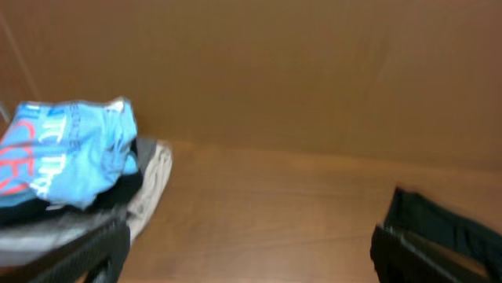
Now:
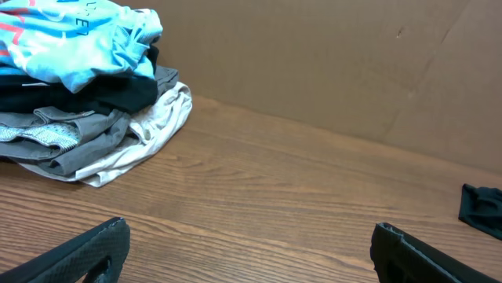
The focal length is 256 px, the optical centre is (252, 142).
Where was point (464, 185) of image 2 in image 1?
[396, 188]
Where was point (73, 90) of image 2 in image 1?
[83, 210]
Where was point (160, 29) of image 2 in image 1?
[135, 134]
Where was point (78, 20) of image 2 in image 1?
[71, 143]
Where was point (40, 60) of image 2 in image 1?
[54, 190]
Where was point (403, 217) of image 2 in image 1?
[339, 235]
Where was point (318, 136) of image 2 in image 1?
[280, 162]
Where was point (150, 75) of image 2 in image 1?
[135, 169]
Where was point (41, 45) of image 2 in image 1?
[49, 169]
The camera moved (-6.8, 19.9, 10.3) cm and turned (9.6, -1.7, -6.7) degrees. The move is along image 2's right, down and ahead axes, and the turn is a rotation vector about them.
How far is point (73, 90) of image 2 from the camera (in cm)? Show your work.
Same point in image 1: (83, 210)
Lens distortion: small
Without the rotation = (83, 210) rotated by (-9.6, 1.7, 6.7) degrees = (76, 235)
Parallax in y = 235 - 90 = 145 px
Pixels from centre = 235 - 142 = 93 px
Depth = (focal length * move down - pixels from centre * move ahead) / parallax = (256 * 19.9 - 93 * 10.3) / 145 = (5094.4 - 957.9) / 145 = 4136.5 / 145 = 28.5 cm
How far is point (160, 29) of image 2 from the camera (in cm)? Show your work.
Same point in image 1: (135, 134)
Lens distortion: small
Without the rotation = (135, 134) rotated by (-9.6, 1.7, 6.7) degrees = (143, 164)
Parallax in y = 164 - 29 = 135 px
Pixels from centre = 164 - 142 = 22 px
Depth = (focal length * move down - pixels from centre * move ahead) / parallax = (256 * 19.9 - 22 * 10.3) / 135 = (5094.4 - 226.6) / 135 = 4867.8 / 135 = 36.1 cm
